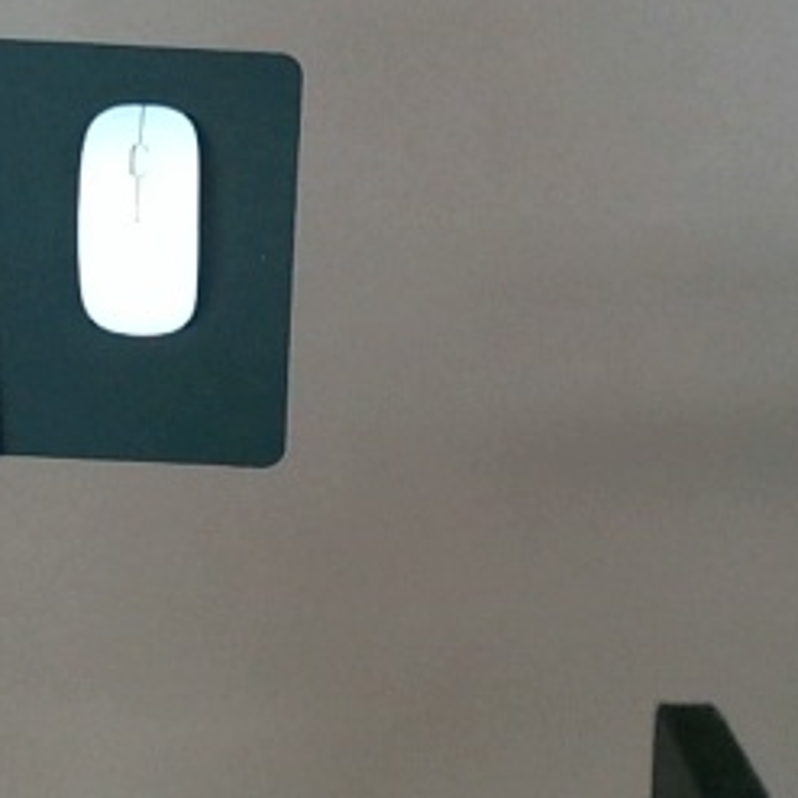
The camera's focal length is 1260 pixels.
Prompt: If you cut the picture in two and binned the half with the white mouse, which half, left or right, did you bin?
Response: Left.

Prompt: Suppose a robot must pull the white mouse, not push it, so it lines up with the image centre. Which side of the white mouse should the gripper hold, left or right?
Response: Right.

